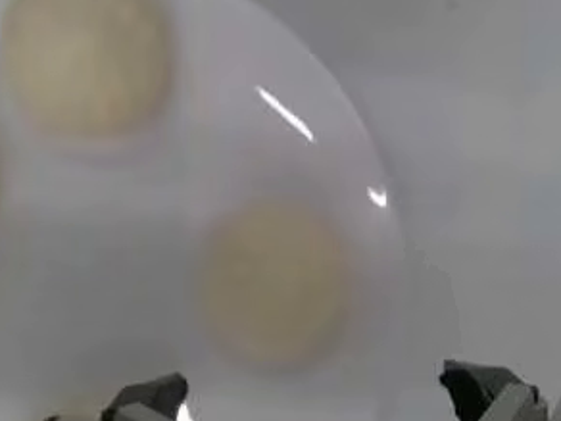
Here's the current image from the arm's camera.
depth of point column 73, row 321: 31.9 centimeters.
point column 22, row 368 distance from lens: 30.7 centimeters.
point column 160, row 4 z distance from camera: 33.7 centimeters.
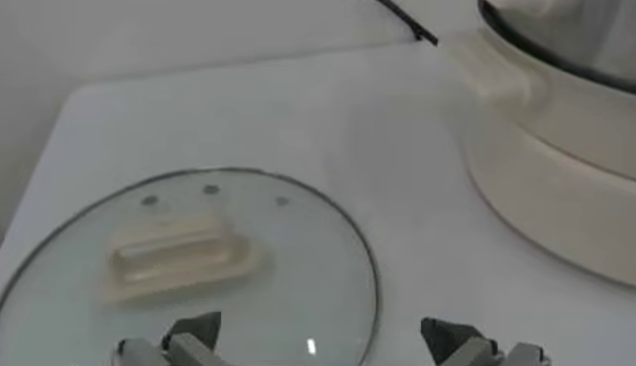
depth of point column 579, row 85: 29.6 centimeters.
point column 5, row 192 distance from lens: 66.7 centimeters.
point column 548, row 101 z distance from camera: 32.0 centimeters.
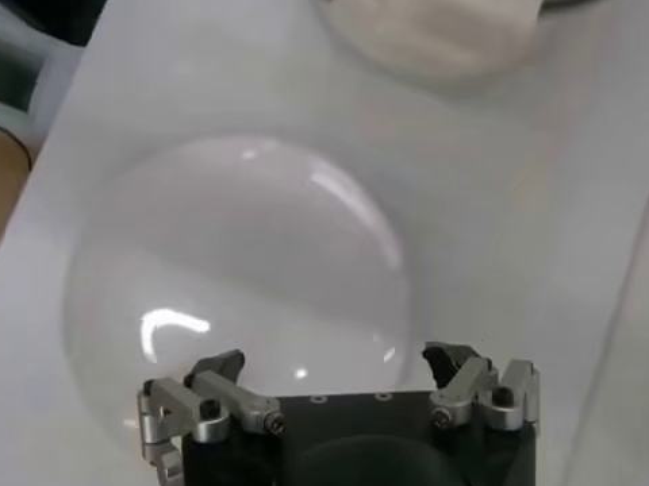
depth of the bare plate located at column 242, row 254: 42.7 centimeters.
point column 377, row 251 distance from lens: 43.4 centimeters.
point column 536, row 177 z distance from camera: 47.3 centimeters.
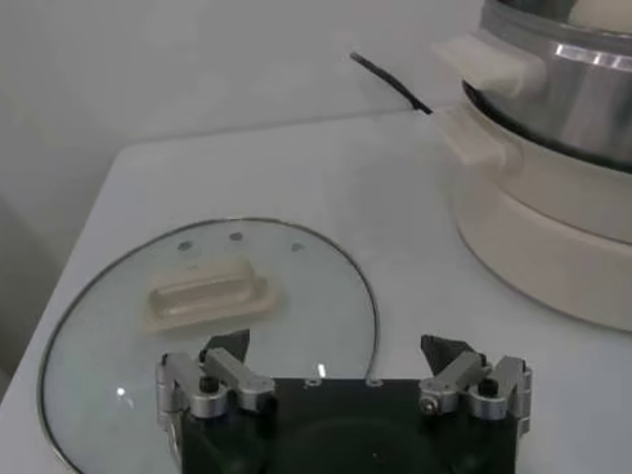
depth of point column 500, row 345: 33.9 centimeters.
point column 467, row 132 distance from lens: 33.8 centimeters.
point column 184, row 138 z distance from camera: 63.0 centimeters.
